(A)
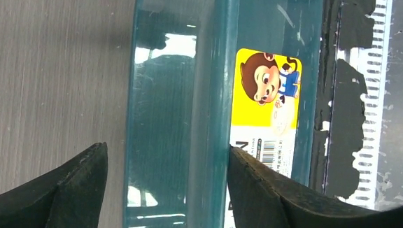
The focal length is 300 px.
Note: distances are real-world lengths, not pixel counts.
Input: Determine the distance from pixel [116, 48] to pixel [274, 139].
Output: 27.7 centimetres
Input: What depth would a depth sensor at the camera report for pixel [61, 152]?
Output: 37.1 centimetres
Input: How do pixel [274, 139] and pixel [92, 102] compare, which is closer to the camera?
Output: pixel [274, 139]
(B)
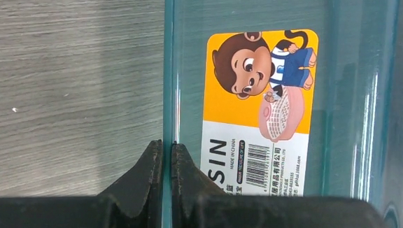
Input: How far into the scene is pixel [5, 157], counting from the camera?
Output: 19.8 centimetres
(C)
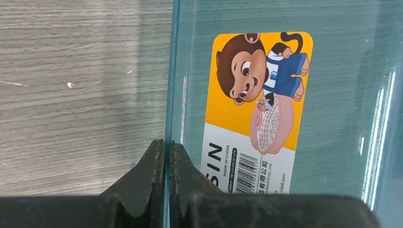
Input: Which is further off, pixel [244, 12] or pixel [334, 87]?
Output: pixel [334, 87]
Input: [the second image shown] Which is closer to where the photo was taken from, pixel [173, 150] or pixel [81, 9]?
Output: pixel [173, 150]
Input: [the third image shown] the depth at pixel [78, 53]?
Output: 17.1 centimetres
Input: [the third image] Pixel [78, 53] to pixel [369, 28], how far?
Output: 21.8 centimetres
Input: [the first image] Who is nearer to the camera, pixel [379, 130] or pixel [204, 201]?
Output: pixel [204, 201]
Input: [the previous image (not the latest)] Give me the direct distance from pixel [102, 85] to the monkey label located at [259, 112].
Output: 15.2 centimetres
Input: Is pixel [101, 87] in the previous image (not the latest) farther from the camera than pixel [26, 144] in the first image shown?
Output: nope
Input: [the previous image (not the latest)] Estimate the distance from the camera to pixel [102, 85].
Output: 22.5 centimetres
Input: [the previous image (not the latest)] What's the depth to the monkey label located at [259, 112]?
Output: 11.0 centimetres
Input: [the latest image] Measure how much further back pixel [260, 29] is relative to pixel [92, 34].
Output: 3.9 centimetres
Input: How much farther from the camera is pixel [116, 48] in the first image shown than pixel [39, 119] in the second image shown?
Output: 17.6 centimetres
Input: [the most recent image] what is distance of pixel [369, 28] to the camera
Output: 24.7 centimetres
